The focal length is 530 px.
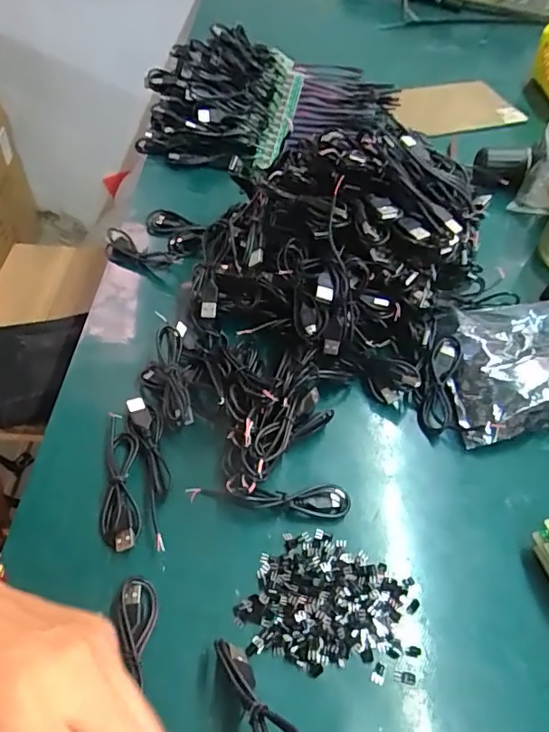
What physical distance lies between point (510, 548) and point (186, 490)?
22.8 cm

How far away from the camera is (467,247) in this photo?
19.27 inches

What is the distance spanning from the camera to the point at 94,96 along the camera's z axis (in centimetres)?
134.4

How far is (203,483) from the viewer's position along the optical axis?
371mm

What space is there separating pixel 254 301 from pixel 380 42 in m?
0.84

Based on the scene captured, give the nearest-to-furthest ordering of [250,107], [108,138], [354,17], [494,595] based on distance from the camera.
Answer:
[494,595]
[250,107]
[354,17]
[108,138]

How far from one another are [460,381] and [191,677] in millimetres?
293

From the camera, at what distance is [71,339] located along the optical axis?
25.36 inches

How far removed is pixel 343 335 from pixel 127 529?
0.746 ft

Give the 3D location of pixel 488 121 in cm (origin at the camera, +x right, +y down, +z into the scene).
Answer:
(27.9, -31.5, 74.8)

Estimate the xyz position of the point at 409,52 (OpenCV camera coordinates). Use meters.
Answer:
(0.248, -0.578, 1.072)

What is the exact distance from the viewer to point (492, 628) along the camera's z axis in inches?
12.83

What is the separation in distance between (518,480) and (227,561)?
0.23 meters

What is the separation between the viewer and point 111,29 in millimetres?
1172

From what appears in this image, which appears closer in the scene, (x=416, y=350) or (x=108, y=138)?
(x=416, y=350)

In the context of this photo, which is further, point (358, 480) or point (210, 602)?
point (358, 480)

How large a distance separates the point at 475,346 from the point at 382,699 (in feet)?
0.92

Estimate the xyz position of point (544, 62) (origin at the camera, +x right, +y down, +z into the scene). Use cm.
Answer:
(35.6, -39.8, 77.1)

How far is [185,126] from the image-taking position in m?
0.64

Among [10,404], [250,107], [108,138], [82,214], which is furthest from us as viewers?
[82,214]

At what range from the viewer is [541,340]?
44.5 centimetres

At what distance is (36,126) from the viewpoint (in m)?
1.47

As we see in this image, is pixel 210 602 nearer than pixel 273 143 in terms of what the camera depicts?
Yes
